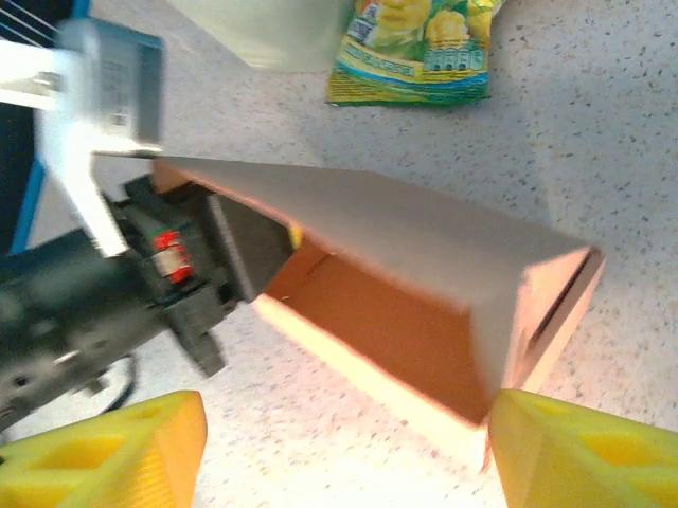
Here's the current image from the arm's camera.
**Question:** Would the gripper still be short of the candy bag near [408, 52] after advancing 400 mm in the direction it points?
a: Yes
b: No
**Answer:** b: No

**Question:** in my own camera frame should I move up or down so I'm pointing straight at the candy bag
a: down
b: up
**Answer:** b: up

